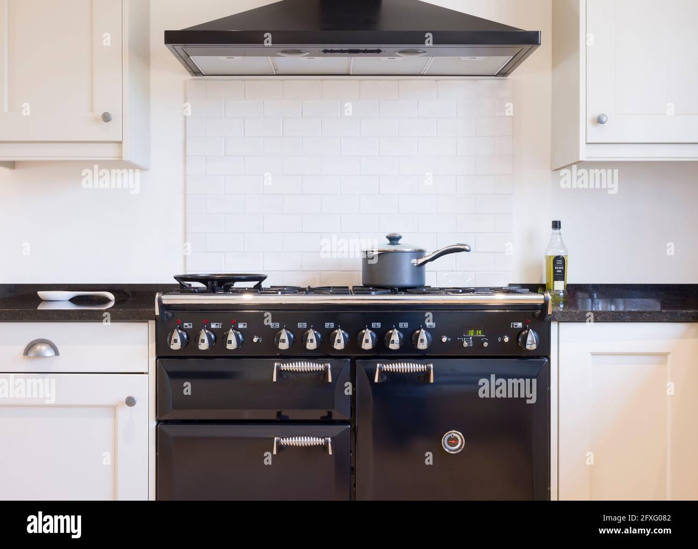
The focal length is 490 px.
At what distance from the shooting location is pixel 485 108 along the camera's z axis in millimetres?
2252

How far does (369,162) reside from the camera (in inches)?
88.6

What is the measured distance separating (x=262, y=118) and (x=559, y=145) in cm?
134

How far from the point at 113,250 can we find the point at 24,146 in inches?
21.9

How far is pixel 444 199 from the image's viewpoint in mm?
2256

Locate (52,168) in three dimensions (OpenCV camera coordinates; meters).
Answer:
(-1.38, -0.49, 2.26)

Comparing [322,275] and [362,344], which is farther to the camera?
[322,275]

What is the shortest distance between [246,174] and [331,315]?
3.11 feet

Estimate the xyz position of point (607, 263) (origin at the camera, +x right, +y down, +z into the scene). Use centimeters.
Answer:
(121, -5, 228)

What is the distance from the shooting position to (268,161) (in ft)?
7.37

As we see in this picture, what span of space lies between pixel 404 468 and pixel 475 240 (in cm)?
110

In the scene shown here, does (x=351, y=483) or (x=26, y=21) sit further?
(x=26, y=21)

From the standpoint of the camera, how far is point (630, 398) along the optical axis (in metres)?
1.65

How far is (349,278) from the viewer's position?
2266 mm

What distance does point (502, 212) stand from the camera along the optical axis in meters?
2.26

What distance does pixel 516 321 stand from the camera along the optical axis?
1636 millimetres

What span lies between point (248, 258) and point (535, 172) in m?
1.39

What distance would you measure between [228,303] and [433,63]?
1.32m

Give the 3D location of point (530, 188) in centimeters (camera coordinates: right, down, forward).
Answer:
(85, -40, 228)

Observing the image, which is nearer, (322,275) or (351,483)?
(351,483)

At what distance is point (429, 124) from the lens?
2.25 metres
